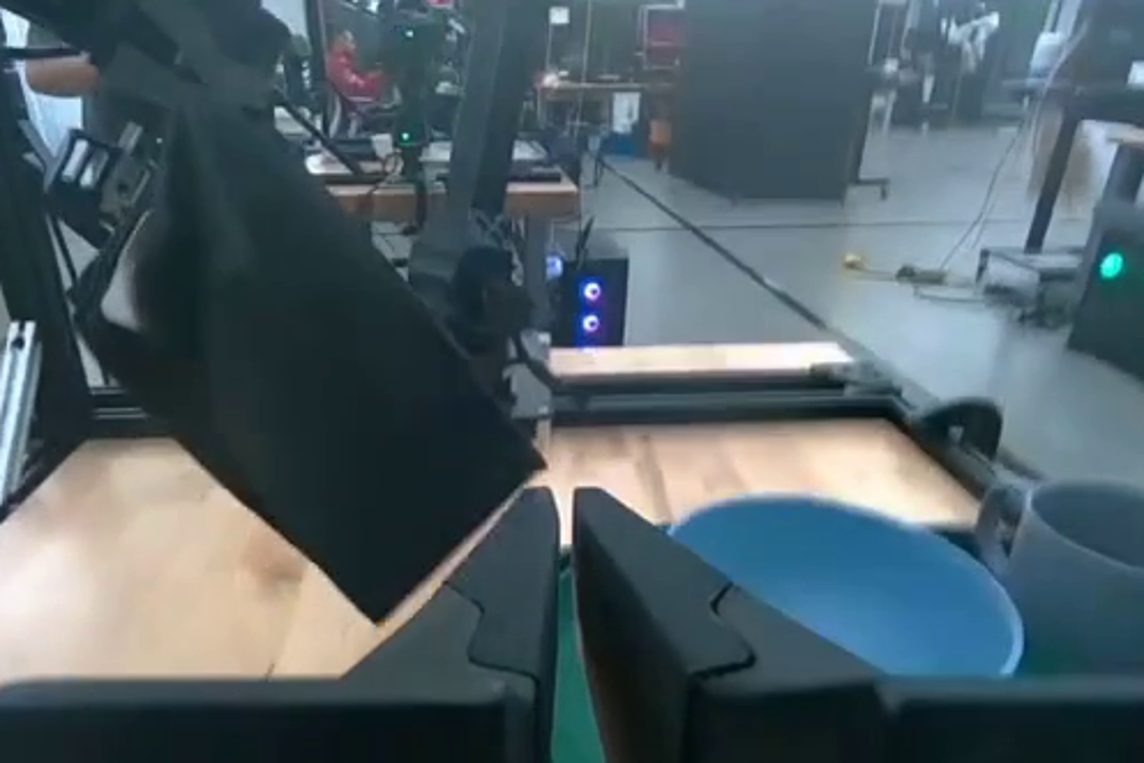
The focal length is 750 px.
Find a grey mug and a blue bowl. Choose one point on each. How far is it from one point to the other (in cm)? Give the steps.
Grey mug: at (1117, 565), depth: about 32.8 cm
Blue bowl: at (861, 575), depth: about 38.0 cm
Gap in the image plane: about 9.1 cm
Depth gap = 38.0 - 32.8 = 5.2 cm
Distance = sqrt(gap in the image plane^2 + depth gap^2) = sqrt(9.1^2 + 5.2^2) = 10.5 cm
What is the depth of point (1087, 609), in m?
0.342
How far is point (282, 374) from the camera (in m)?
0.288
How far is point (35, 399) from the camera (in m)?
0.610
